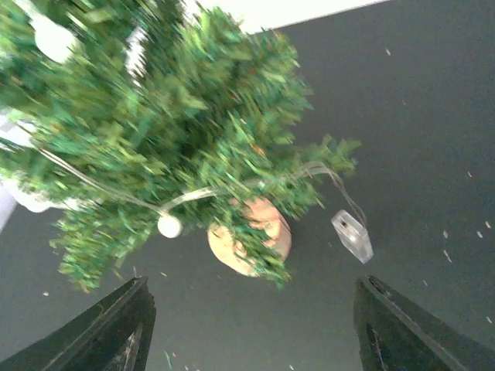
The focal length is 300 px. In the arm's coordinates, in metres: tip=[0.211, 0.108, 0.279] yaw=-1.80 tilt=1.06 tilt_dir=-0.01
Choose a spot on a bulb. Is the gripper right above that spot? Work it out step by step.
Bulb: at (168, 224)
Spot straight below the gripper: (348, 350)
Gap right in the image ≈ -0.091 m
Gap up in the image ≈ 0.070 m
Image right, in the arm's axes = (cos(yaw), sin(yaw)) = (cos(-1.80), sin(-1.80)) = (-0.227, -0.974)
Image up, in the arm's axes = (-sin(yaw), cos(yaw)) = (0.974, -0.227)
Move = gap right · image right + gap up · image up = -0.091 · (-0.227, -0.974) + 0.070 · (0.974, -0.227) = (0.089, 0.073) m
Target = tip + move = (0.211, 0.108) + (0.089, 0.073) = (0.300, 0.181) m
Distance to move = √(0.089² + 0.073²) = 0.115 m
Lined up (within 0.02 m)? 0.115 ≥ 0.02, so no
